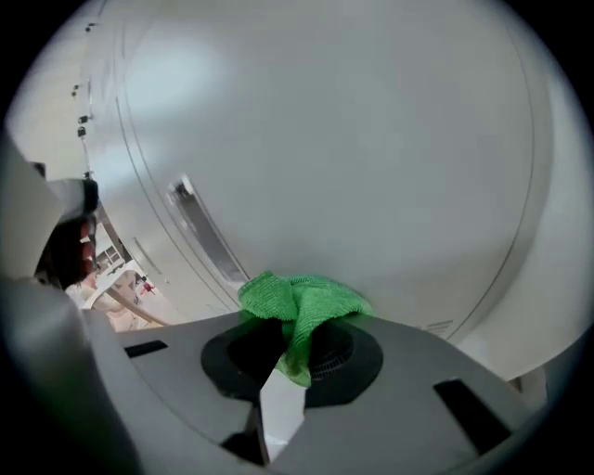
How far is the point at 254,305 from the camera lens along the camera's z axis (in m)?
0.079

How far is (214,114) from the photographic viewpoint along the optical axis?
0.061 metres
